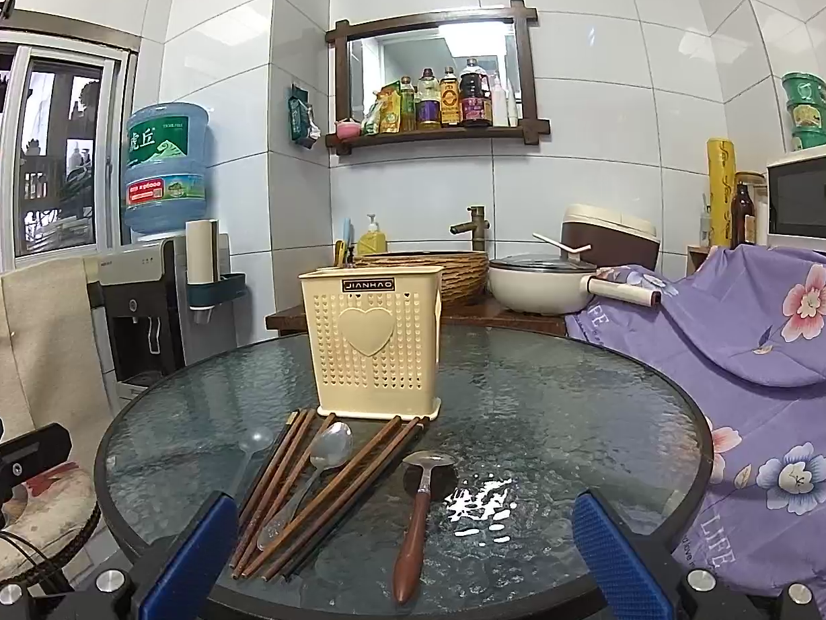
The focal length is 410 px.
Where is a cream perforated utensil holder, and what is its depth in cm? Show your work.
Position in the image: (374, 322)
Edge pixels: (370, 268), (370, 418)
Span in the image = 418 - 268 = 150 px
Real span: about 16.0 cm
Depth = focal length * real span / span in the image = 410 * 16.0 / 150 = 43.7 cm
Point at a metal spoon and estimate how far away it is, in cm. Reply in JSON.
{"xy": [333, 447], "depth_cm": 35.6}
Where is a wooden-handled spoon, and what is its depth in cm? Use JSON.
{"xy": [411, 553], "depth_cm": 22.7}
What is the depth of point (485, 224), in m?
1.258
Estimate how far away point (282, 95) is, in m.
1.037
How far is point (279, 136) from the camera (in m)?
1.067
